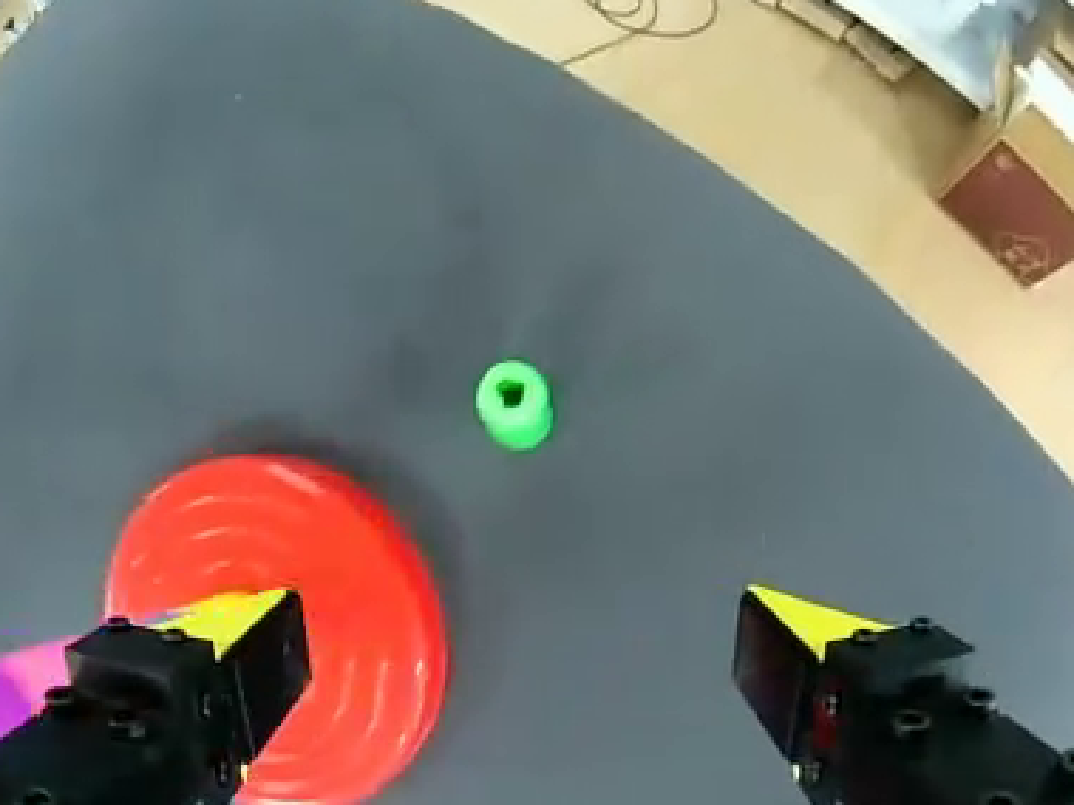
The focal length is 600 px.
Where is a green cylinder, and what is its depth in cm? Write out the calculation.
Pixel: (514, 403)
Edges: (477, 406), (551, 406)
Size in the image = 551 - 477 = 74 px
Real size ~ 2.6 cm
Distance from the camera = focal length * real size / size in the image = 600 * 2.6 / 74 = 21.1 cm
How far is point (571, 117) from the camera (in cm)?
29.3
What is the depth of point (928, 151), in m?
1.099
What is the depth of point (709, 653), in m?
0.237
